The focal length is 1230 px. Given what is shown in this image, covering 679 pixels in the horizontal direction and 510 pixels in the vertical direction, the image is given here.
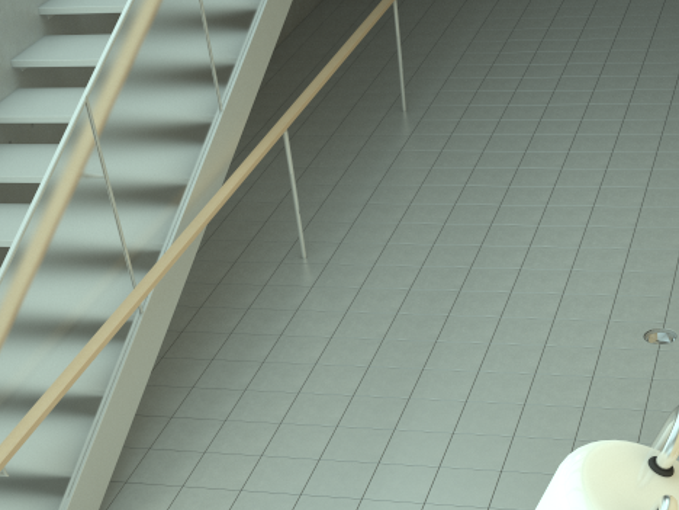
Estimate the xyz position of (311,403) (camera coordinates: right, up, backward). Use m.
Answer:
(-0.17, -0.78, -7.09)

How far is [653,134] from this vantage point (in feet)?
33.1

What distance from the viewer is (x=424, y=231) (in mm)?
8988

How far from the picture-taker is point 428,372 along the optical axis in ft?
23.8

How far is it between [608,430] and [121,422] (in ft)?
8.20

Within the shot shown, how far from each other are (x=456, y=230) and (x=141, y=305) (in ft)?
9.32

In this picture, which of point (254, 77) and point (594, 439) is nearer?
point (594, 439)

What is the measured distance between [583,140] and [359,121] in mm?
1922

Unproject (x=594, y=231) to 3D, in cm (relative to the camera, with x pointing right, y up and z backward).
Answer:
(167, 15, -867)

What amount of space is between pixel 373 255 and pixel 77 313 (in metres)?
2.96

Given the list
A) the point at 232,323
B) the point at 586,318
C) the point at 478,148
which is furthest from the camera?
the point at 478,148

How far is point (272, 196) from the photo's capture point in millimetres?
9856

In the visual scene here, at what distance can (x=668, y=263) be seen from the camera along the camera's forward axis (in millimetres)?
8129

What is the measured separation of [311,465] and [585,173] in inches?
155

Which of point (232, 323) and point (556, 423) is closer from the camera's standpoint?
point (556, 423)

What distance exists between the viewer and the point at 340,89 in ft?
38.9

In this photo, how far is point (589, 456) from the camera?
457 mm

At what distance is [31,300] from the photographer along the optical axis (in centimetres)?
581

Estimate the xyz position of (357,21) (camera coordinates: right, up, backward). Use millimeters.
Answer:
(202, 2088, -13589)

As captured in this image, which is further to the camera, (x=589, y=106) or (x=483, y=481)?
(x=589, y=106)

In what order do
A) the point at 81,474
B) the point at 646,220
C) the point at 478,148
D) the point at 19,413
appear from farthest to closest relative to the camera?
1. the point at 478,148
2. the point at 646,220
3. the point at 81,474
4. the point at 19,413

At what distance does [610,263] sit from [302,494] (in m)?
2.94

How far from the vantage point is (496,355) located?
24.0ft
